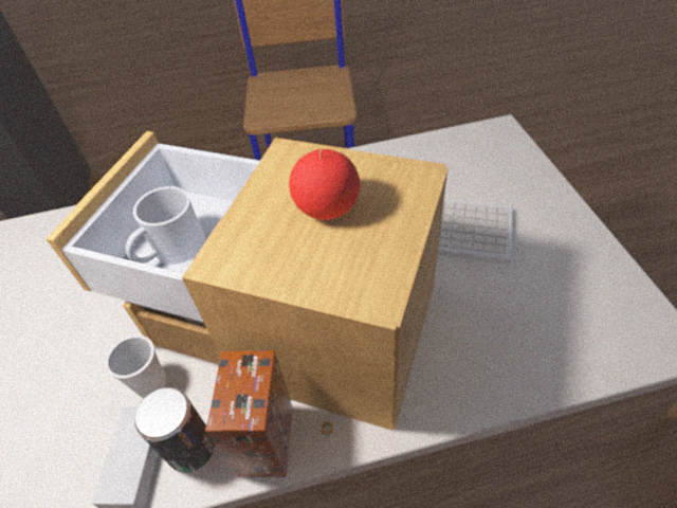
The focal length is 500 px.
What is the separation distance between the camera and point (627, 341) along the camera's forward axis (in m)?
0.742

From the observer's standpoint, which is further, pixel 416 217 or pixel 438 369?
pixel 438 369

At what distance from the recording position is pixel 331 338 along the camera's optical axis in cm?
54.3

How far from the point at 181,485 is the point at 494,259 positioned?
586 millimetres

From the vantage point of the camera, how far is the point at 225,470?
0.661 metres

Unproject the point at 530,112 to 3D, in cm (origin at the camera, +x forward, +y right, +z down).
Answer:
(262.6, 100.5, -73.9)

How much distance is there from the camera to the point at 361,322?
1.635ft

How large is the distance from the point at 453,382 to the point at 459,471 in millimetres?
916

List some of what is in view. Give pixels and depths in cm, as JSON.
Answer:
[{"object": "cup", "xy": [134, 360], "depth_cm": 73.2}, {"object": "mug", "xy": [170, 235], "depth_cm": 68.2}, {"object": "box", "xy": [126, 467], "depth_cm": 63.9}]

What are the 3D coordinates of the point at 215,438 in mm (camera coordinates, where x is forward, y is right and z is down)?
(552, -136, 203)

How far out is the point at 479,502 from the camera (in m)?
1.429

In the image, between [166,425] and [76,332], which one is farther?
[76,332]

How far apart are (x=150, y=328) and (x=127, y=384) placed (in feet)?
0.283

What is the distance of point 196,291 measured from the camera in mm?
566

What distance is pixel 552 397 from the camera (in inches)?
27.33

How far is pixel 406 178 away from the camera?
0.633 metres

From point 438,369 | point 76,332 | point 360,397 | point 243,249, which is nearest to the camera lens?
point 243,249

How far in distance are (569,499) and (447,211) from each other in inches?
40.26
